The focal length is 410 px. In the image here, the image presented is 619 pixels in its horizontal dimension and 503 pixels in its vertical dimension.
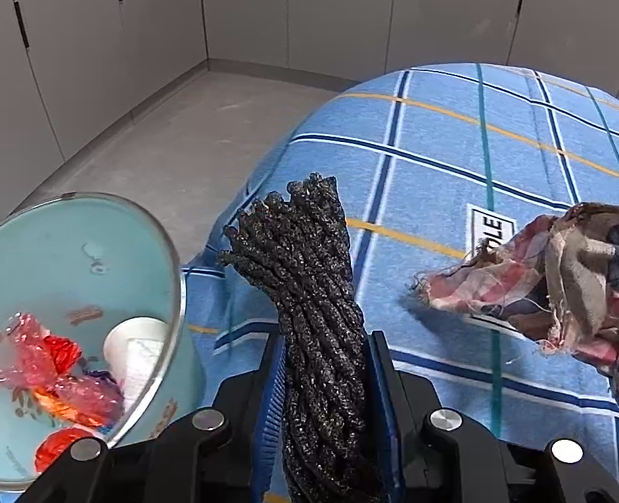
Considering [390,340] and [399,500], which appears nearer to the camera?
[399,500]

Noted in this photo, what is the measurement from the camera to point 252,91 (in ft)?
5.25

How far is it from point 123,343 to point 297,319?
26.4 centimetres

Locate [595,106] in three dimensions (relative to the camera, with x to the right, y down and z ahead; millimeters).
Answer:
(338, -172, 373)

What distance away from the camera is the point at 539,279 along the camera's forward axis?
127mm

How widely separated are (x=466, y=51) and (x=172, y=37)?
1.12m

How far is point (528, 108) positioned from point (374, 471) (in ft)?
1.26

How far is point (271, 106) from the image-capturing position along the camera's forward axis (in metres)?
1.52

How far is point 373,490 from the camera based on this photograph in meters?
0.10

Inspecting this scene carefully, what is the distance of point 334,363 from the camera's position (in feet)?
0.37

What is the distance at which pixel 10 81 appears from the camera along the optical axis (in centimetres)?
83.5

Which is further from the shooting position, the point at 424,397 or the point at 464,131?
the point at 464,131

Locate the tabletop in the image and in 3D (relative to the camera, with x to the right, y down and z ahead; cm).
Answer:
[553, 154], at (21.5, -8.5, 30.5)

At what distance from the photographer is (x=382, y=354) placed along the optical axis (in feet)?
0.35

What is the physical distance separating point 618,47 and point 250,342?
4.769 ft

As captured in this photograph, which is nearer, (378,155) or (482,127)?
(378,155)

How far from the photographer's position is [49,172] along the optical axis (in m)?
1.12

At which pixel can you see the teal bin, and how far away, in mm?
(60, 286), 322 mm

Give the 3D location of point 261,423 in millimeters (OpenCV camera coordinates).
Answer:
(-11, 37, 82)
